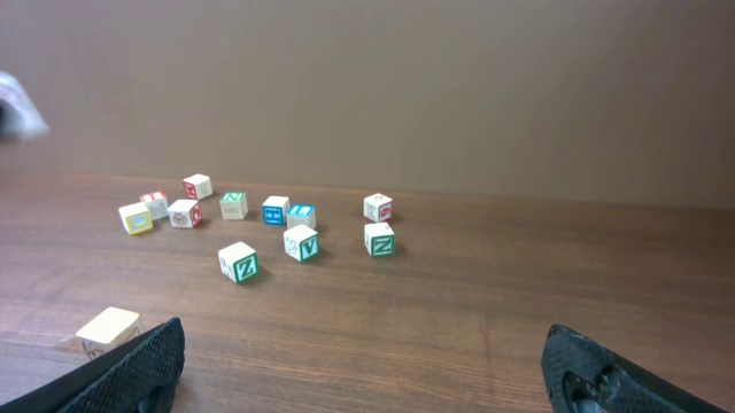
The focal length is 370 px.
[request] Should a person facing the camera turn right to look at the pale cube @ (113, 327)?
[reply] yes
[request] Would the top block @ (379, 204) need a longer hook than the pale cube @ (113, 327) to pull it in to the camera?
[reply] yes
[request] If the pale cube @ (113, 327) were nudged slightly leftward in the image, would it get farther sideways from the top block @ (379, 204)?
[reply] yes
[request] Using top-left origin pixel coordinates, which of the top block @ (379, 204) or the pale cube @ (113, 327) has the maximum vertical coordinate?
[reply] the pale cube
[request] If the pale cube @ (113, 327) and the top block @ (379, 204) swapped places, would the pale cube @ (113, 327) look smaller to the camera afterward?
[reply] yes
